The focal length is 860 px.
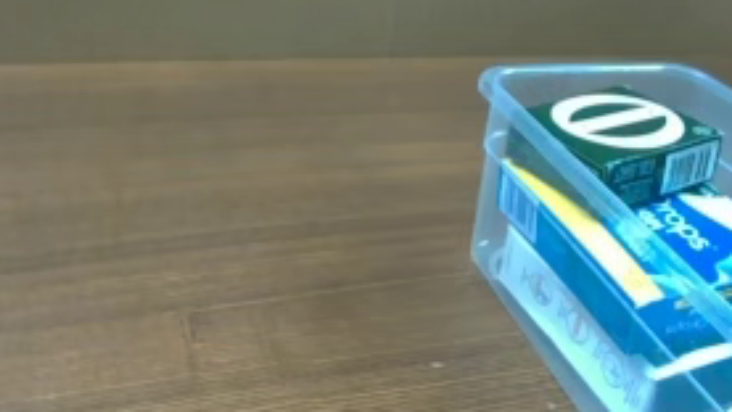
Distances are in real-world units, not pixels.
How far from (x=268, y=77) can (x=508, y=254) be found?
0.895ft

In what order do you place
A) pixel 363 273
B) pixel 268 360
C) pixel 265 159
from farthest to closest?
1. pixel 265 159
2. pixel 363 273
3. pixel 268 360

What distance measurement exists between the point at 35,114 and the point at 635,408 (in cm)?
38.5

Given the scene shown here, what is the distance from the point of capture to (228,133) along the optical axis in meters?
0.53

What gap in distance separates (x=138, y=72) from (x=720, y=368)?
0.44 meters

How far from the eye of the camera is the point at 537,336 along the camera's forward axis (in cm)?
38.1

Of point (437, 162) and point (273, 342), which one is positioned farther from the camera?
point (437, 162)

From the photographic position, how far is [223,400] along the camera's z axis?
0.34m

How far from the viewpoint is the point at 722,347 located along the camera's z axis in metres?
0.27

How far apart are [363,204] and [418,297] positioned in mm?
82

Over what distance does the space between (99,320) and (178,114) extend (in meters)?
0.20

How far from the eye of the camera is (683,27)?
73.9 centimetres

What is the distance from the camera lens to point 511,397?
36.4 centimetres

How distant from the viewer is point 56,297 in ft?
1.26

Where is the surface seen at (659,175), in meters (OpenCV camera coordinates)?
(0.121, -0.013, 0.352)

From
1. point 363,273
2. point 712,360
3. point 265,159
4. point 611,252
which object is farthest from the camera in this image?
point 265,159

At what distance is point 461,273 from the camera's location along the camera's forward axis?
435mm

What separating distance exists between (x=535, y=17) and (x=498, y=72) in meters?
0.31

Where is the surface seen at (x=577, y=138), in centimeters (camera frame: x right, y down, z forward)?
(8.8, -2.8, 35.5)

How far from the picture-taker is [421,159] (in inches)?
20.88

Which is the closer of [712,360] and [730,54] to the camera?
[712,360]

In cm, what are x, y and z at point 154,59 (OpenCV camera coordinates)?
(-14.9, -10.4, 60.5)

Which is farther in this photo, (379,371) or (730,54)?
(730,54)
